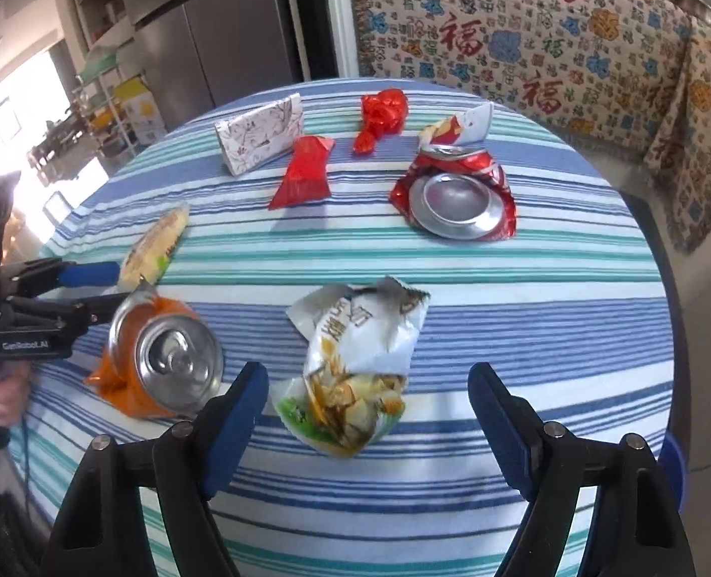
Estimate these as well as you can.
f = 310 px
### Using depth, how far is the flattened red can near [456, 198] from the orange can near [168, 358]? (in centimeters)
18.6 centimeters.

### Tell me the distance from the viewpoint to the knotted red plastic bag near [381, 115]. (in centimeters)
25.8 centimeters.

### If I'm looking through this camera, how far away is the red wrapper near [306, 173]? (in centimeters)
18.7 centimeters.

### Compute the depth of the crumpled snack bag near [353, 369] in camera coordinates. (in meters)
0.103 meters.

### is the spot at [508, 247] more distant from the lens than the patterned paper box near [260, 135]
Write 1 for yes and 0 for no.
0

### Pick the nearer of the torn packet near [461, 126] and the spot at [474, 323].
The spot at [474, 323].

